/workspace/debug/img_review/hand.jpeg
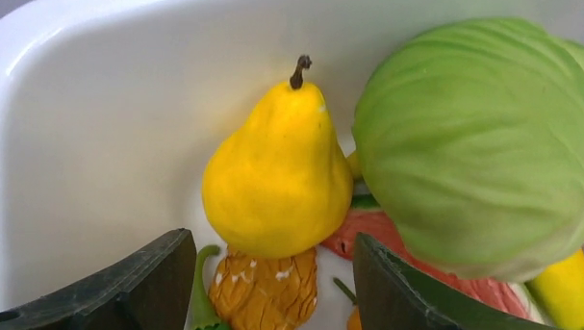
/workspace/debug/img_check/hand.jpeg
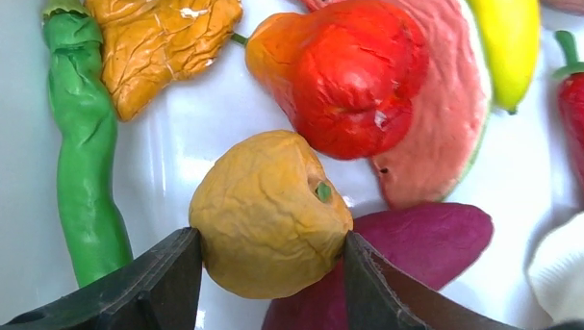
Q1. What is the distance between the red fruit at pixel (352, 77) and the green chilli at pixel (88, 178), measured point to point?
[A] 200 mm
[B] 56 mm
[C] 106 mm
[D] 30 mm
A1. C

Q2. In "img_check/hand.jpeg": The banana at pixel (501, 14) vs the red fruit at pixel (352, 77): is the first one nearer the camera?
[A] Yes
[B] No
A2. B

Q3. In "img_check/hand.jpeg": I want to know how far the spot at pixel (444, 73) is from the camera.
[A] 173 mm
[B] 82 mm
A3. A

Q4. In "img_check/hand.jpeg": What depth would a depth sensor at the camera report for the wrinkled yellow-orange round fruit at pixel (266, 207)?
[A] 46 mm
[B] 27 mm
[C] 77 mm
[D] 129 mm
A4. D

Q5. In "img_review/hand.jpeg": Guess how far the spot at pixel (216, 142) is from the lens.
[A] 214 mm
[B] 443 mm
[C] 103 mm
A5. A

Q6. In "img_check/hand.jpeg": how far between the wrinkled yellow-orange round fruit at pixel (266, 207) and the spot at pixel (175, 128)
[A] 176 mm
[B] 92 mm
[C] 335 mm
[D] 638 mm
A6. B

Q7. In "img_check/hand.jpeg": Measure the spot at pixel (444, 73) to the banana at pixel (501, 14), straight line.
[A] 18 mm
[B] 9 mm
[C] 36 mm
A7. C

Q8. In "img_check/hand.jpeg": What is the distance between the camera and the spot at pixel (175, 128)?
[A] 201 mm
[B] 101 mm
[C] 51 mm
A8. A

